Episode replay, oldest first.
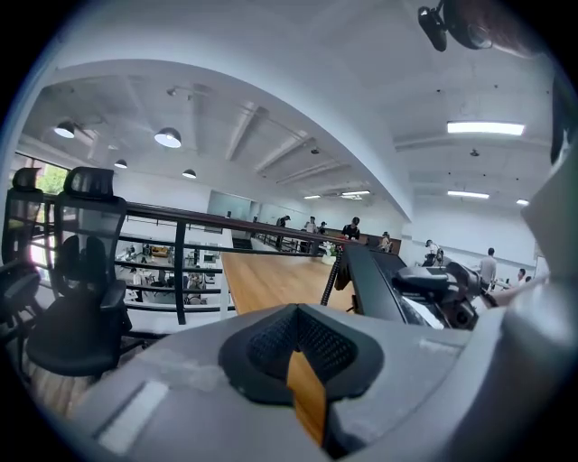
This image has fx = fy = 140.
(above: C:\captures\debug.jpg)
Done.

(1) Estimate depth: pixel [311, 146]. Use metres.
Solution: 3.74 m
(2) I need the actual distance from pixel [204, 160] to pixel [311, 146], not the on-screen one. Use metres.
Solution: 4.82 m
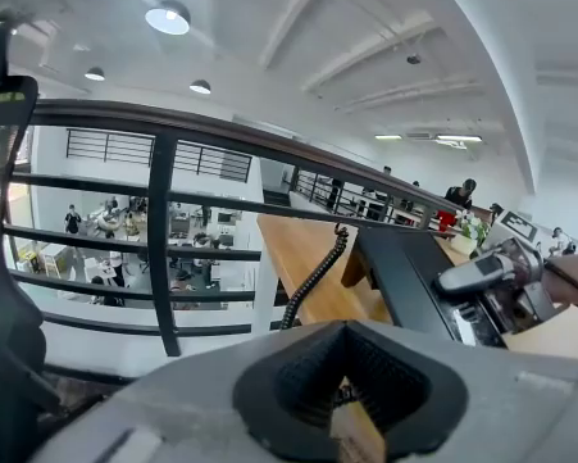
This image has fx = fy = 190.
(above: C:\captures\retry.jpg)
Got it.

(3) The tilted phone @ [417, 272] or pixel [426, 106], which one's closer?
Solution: the tilted phone @ [417, 272]
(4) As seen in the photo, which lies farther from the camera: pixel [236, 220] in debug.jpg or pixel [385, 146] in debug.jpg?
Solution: pixel [385, 146] in debug.jpg
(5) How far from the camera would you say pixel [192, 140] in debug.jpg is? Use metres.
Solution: 3.92 m
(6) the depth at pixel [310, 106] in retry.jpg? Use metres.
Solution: 5.92 m
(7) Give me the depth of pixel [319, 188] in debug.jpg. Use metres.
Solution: 6.30 m
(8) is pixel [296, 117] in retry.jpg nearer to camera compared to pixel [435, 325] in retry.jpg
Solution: no
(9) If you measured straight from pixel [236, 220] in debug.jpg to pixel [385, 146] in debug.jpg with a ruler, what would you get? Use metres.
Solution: 3.39 m
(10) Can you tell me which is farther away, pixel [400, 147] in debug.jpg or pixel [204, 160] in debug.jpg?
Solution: pixel [204, 160] in debug.jpg
